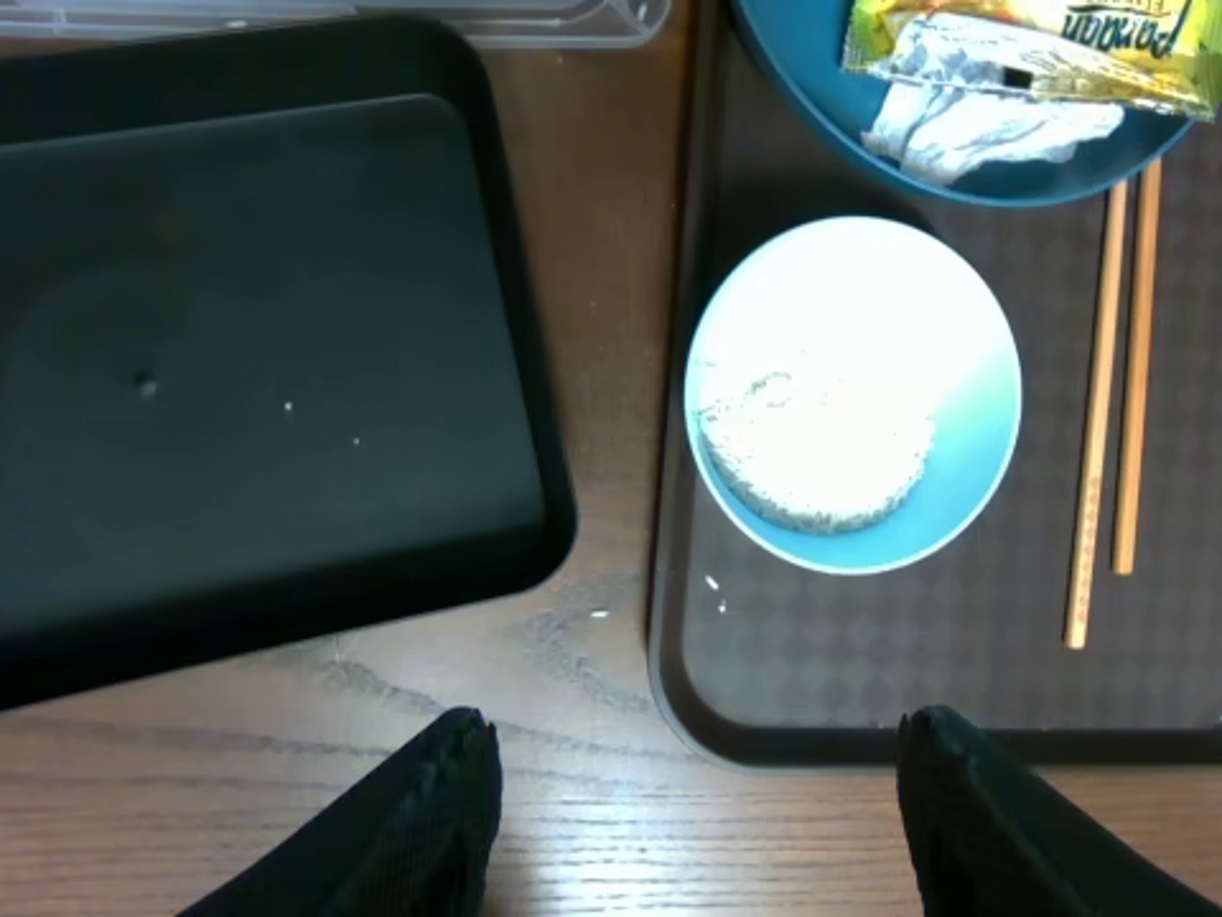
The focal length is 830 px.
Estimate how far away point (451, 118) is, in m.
0.291
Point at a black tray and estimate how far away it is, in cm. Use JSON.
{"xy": [217, 459], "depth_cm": 28.3}
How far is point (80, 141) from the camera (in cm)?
27.1
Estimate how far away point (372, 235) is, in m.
0.289
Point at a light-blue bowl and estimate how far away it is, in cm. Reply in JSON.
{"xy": [828, 255], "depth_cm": 28.4}
